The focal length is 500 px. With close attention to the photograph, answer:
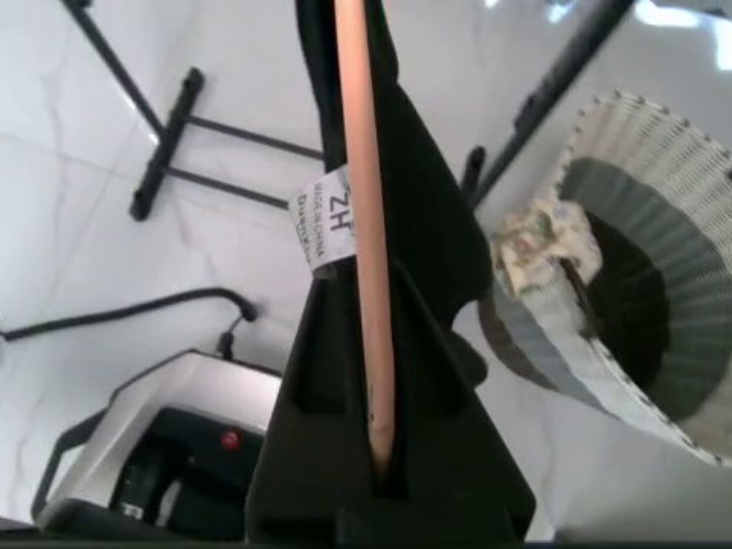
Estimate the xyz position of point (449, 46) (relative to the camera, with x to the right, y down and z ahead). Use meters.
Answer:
(0.208, -0.580, 1.280)

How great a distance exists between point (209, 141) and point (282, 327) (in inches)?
19.55

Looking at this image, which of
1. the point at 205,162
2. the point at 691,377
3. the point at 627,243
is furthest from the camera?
the point at 205,162

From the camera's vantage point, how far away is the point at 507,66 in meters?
1.276

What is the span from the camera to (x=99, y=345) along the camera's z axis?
3.477ft

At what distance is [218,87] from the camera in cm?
121.9

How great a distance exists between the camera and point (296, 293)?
1.117 metres

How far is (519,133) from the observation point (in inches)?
29.24

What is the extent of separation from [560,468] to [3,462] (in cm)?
120.8

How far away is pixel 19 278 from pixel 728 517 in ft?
5.402

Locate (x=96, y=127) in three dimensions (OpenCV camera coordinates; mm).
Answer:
(-676, -371, 1173)

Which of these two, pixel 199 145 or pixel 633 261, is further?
pixel 199 145

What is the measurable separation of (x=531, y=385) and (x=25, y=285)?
3.864 ft

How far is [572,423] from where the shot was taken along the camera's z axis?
43.75 inches

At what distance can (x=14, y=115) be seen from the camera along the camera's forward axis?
3.811 ft

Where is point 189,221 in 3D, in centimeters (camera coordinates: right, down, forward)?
(-42.1, -12.5, 114.0)

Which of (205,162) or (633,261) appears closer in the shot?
(633,261)

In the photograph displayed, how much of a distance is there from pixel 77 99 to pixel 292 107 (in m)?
0.553

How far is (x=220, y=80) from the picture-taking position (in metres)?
1.223

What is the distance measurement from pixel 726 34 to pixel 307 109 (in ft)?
3.518

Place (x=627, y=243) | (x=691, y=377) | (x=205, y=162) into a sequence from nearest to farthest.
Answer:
(x=691, y=377)
(x=627, y=243)
(x=205, y=162)

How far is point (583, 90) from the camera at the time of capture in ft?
4.179

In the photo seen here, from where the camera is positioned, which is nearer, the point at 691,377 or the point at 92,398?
the point at 691,377
